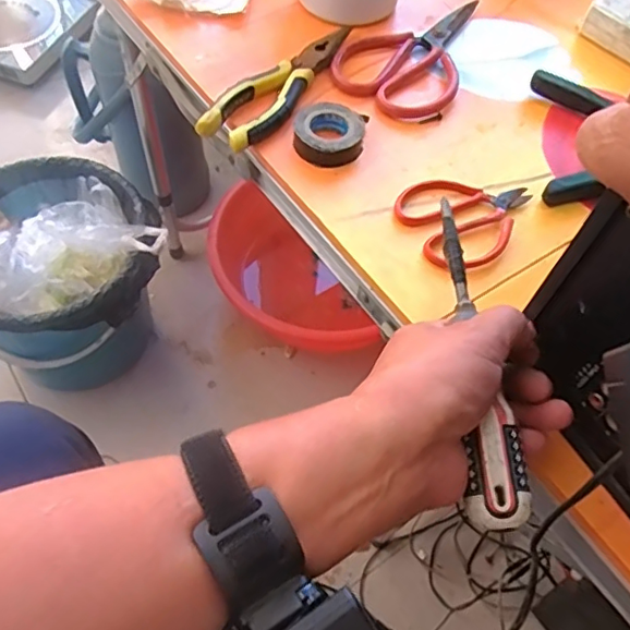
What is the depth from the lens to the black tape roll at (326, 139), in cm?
47.2
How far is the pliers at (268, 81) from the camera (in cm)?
49.9
